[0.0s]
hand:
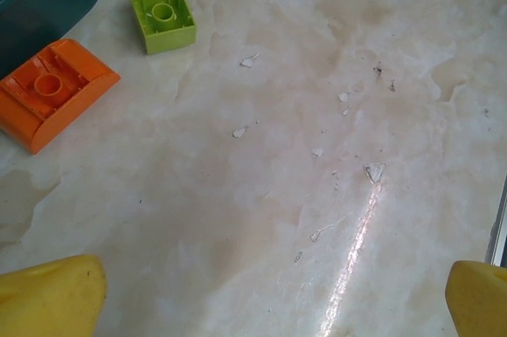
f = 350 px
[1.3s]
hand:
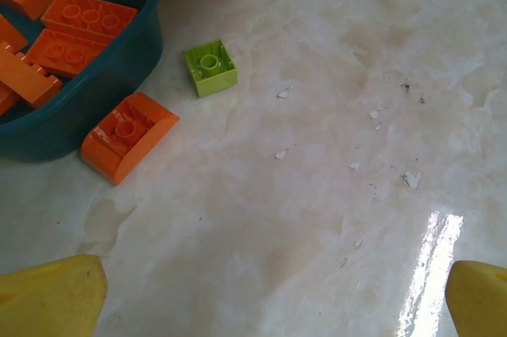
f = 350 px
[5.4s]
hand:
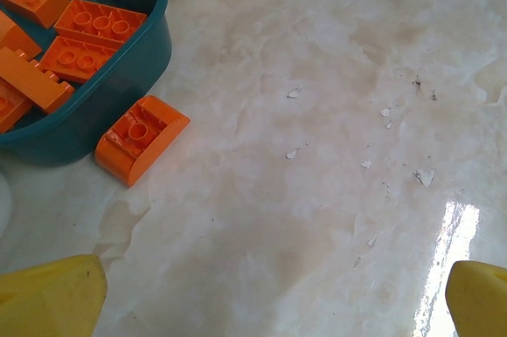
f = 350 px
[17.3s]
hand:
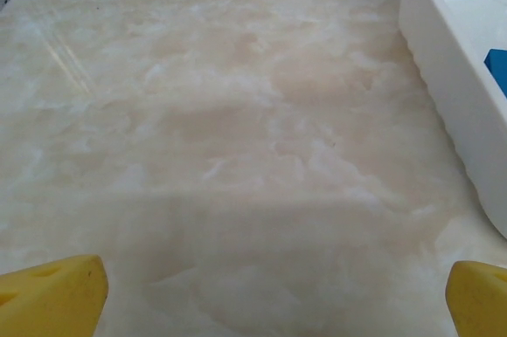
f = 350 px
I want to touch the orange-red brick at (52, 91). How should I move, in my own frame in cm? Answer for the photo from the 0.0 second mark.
Left 11.9 centimetres / up 2.1 centimetres / forward 10.6 centimetres

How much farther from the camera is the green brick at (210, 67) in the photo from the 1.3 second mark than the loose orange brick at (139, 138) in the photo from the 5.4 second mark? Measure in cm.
3.7 centimetres

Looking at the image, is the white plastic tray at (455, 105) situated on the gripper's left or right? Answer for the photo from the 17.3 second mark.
Right

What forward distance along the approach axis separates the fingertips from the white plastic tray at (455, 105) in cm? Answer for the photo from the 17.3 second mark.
10.4 centimetres

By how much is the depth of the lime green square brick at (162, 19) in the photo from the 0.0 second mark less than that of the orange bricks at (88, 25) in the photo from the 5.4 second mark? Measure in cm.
5.0 centimetres

